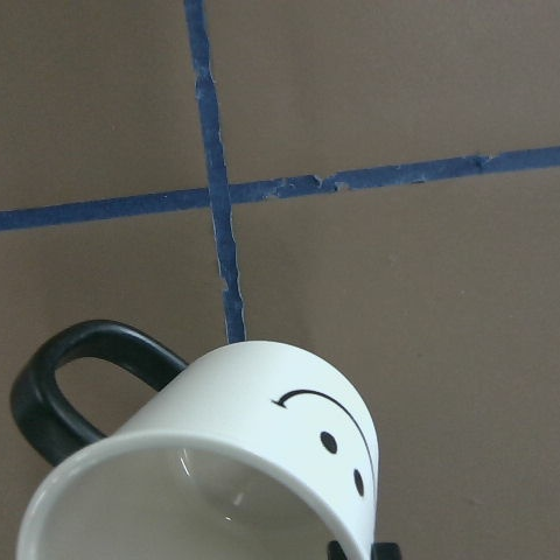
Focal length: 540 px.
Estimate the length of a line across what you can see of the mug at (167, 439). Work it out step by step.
Actual size: about 11.2 cm
Edges: (26, 439), (377, 439)
Size in pixels = 377 - 26 = 351 px
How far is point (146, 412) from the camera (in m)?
0.138
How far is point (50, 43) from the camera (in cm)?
26.7
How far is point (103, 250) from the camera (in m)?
0.270
